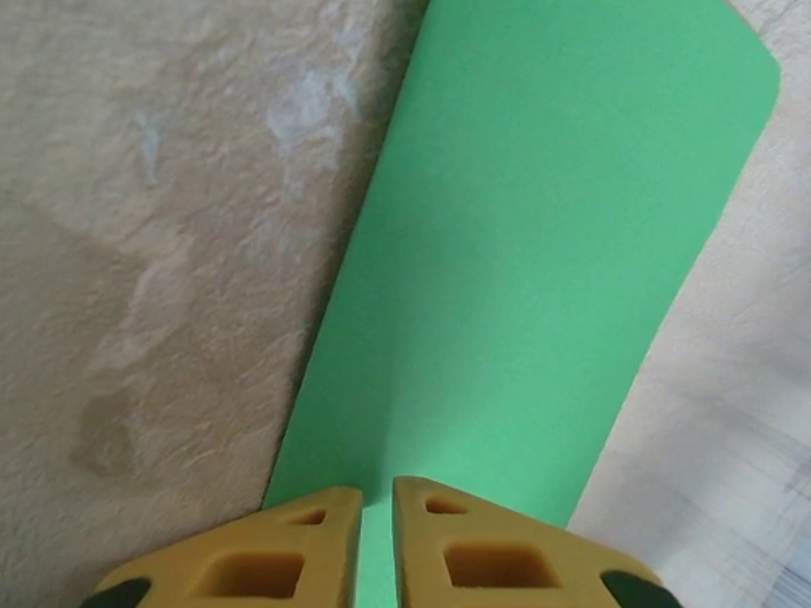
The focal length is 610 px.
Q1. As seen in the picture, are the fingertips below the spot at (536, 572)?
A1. No.

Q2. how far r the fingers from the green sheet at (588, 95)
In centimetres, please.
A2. Around 7.0 centimetres.

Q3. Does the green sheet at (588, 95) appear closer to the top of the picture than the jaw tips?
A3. Yes.

